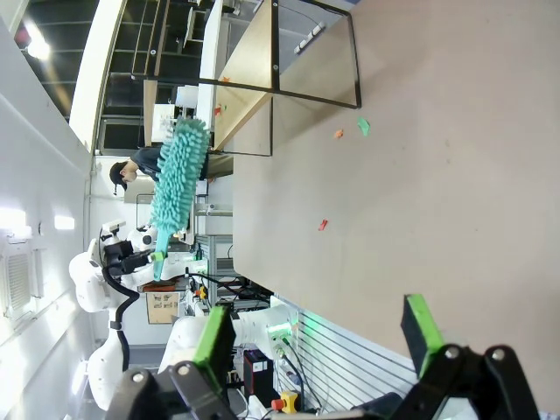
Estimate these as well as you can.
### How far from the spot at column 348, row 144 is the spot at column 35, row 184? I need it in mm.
3774mm

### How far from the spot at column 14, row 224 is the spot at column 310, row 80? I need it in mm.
3132mm

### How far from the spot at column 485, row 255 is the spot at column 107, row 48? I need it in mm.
6350mm

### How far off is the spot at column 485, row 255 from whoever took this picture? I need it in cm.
28.8cm

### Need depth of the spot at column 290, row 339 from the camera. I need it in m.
1.005m

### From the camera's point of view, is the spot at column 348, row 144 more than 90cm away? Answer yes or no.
No

